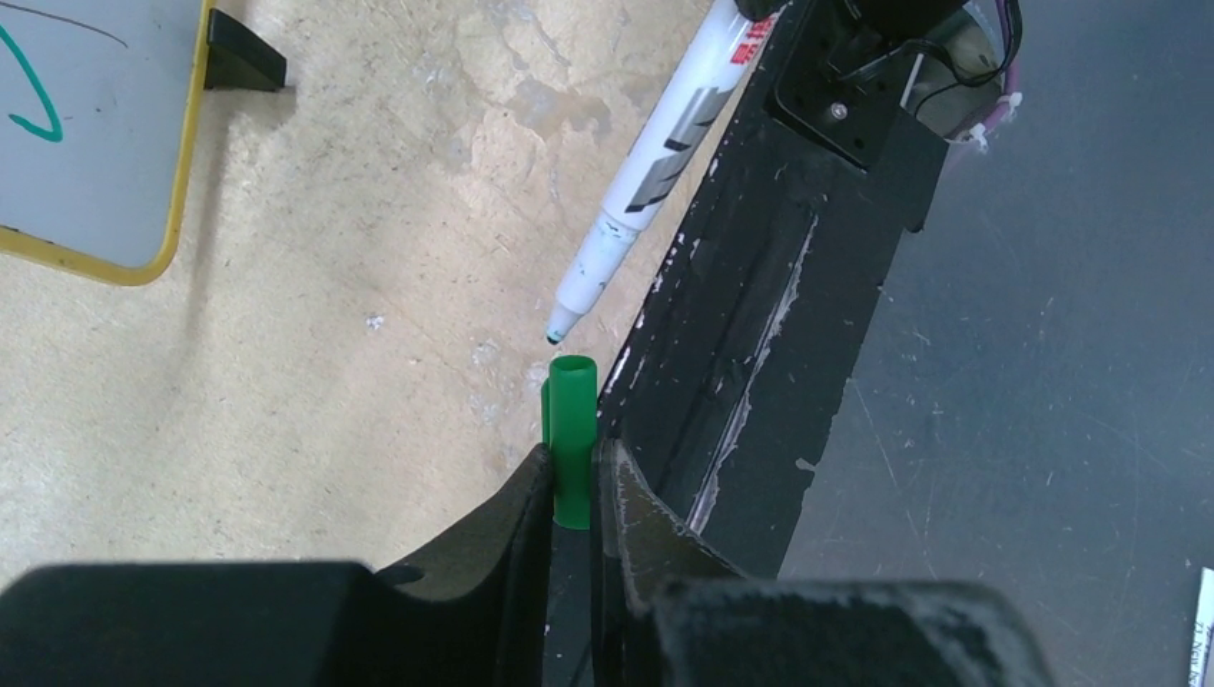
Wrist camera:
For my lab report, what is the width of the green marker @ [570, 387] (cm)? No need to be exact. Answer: I'd put it at 1 cm.
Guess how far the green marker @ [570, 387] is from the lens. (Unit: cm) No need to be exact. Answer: It's 14 cm away.
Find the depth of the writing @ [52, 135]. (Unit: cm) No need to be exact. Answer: The depth is 16 cm.
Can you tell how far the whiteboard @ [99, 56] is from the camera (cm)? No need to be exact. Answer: I'd say 18 cm.
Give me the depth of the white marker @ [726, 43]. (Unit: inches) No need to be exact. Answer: Somewhere near 4 in.
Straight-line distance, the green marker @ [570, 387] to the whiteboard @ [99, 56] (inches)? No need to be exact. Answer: Around 7 in.
